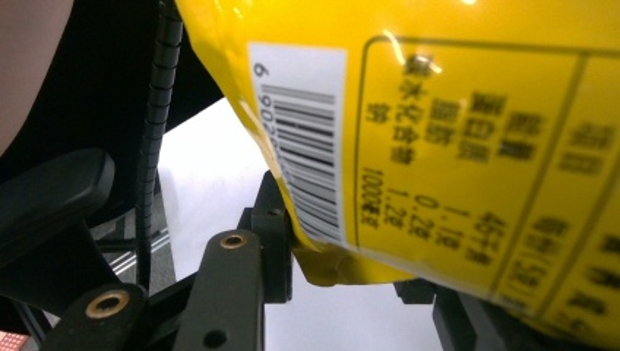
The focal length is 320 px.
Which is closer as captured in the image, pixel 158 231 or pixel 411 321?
pixel 411 321

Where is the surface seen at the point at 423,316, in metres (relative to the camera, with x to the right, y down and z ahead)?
(0.061, 0.076, 0.170)

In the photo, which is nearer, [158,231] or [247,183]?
[247,183]

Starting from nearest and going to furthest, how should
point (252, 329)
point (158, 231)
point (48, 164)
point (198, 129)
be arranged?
point (252, 329) → point (48, 164) → point (198, 129) → point (158, 231)

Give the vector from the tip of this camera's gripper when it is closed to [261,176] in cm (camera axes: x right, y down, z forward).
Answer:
(-5.3, -0.6, 17.8)

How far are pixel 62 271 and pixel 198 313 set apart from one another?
0.326m

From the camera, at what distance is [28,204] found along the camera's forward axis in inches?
9.80

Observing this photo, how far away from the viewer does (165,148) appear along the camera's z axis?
0.383 meters

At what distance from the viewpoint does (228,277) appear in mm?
64

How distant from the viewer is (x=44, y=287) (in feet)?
0.960

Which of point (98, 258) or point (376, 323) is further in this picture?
point (98, 258)

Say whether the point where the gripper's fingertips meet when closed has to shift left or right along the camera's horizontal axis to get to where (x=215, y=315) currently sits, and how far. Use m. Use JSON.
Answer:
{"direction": "left", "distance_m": 0.025}

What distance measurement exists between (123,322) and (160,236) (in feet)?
4.830

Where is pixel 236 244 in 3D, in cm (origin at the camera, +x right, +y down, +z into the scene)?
(-1.7, 1.6, 7.4)

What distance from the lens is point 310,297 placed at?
20.0 cm

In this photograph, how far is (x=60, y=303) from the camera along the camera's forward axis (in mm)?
312

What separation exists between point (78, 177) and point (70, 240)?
0.067 meters

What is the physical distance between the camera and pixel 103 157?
286mm

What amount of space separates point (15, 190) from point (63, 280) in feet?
0.309

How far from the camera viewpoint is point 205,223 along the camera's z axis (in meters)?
0.277

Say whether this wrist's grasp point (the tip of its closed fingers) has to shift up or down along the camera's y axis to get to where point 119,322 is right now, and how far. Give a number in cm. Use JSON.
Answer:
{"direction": "down", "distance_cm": 1.9}

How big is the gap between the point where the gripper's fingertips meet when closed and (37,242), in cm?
26.6

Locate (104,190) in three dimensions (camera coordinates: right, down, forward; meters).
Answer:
(-0.172, 0.013, 0.265)

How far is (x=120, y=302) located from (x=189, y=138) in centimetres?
34.2

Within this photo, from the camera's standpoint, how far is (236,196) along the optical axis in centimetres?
28.4

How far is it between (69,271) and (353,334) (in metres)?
0.281

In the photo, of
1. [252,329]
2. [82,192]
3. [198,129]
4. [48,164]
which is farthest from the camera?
[198,129]
